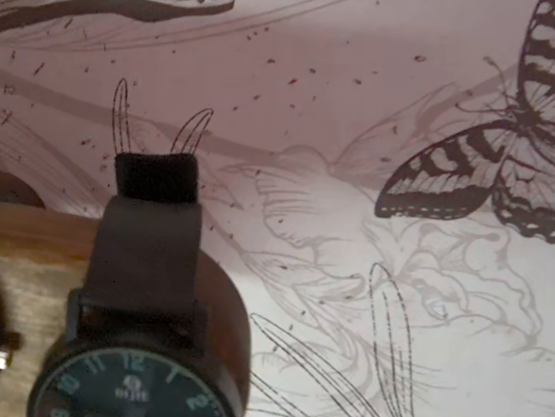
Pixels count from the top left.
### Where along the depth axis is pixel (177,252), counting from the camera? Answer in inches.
4.3 inches

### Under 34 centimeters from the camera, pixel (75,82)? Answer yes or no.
yes

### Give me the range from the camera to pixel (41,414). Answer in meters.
0.101 meters

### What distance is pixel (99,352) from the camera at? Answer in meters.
0.097 meters

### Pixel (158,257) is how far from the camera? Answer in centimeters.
10.7 centimeters

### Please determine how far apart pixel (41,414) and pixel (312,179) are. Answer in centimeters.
11.7 centimeters

